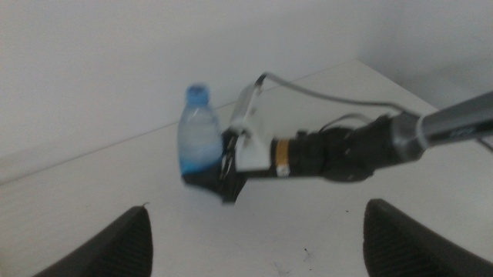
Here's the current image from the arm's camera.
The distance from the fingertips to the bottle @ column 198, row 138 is 359 millimeters.
